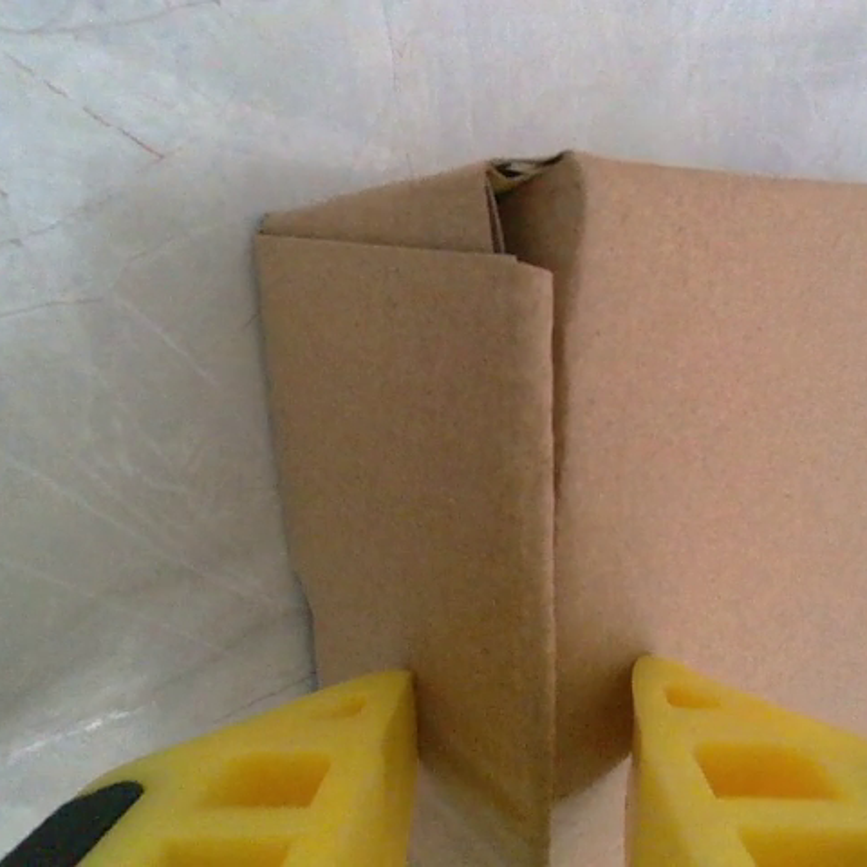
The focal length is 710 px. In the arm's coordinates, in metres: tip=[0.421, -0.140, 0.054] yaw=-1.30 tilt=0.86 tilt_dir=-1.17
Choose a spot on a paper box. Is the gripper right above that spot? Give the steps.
Paper box: pixel (764, 416)
Where the gripper would land: (506, 704)
Offset right in the image ≈ 0.033 m
Offset up in the image ≈ 0.034 m
Image right, in the arm's axes = (cos(yaw), sin(yaw)) = (cos(-1.30), sin(-1.30)) = (0.267, -0.964)
Image up, in the arm's axes = (-sin(yaw), cos(yaw)) = (0.964, 0.267)
Move = offset right × image right + offset up × image up = 0.033 × (0.267, -0.964) + 0.034 × (0.964, 0.267) = (0.042, -0.023) m
Target = tip + move = (0.421, -0.140) + (0.042, -0.023) = (0.463, -0.163) m
Distance to move = √(0.042² + (-0.023)²) = 0.048 m
Lined up (within 0.02 m)? 0.048 ≥ 0.02, so no
